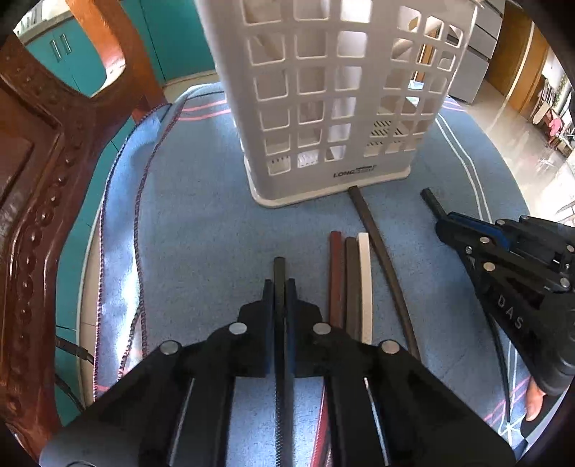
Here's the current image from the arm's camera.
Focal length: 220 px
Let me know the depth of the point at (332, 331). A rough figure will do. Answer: around 8cm
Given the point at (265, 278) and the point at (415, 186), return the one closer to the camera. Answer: the point at (265, 278)
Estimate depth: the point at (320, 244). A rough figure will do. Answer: around 14cm
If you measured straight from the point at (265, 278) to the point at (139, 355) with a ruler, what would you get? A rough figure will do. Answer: around 10cm
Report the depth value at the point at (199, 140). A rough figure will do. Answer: around 17cm
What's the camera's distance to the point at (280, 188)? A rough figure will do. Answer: around 14cm
